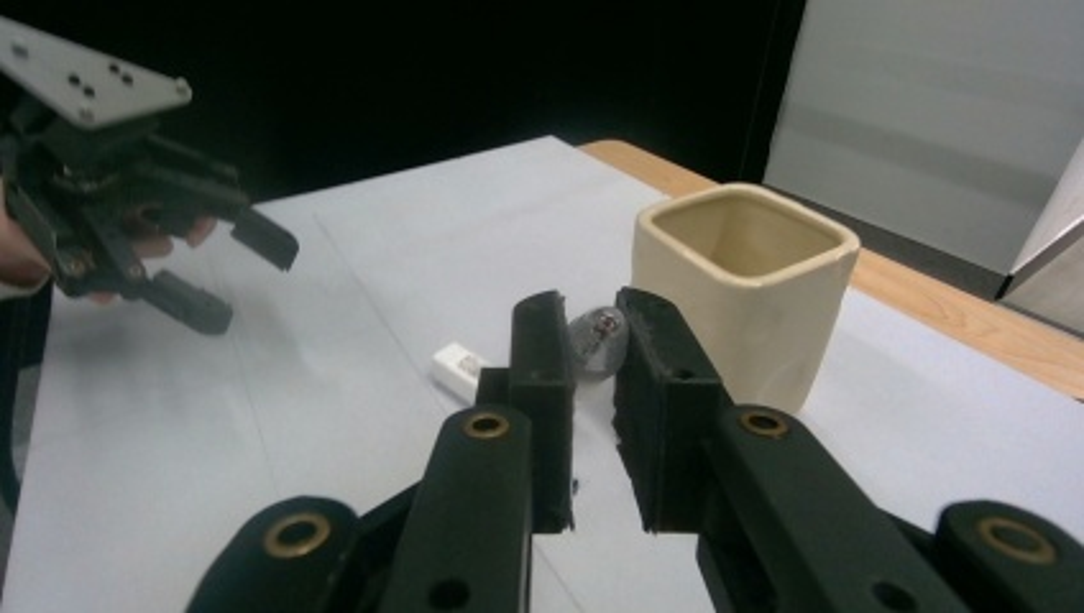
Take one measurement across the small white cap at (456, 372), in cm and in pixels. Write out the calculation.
True size ≈ 2.5 cm
Opposite edges: (446, 388), (470, 352)
Size in the image = √((470 − 446)² + (388 − 352)²) = 43 px
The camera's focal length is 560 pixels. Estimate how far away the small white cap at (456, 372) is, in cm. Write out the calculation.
Distance = focal length × true size ÷ size in the image = 560 × 2.5 ÷ 43 = 32.6 cm
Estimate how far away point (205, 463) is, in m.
0.283
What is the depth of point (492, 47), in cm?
94.7
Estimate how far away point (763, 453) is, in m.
0.066
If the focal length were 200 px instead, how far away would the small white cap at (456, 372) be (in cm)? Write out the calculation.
Distance = focal length × true size ÷ size in the image = 200 × 2.5 ÷ 43 = 11.6 cm
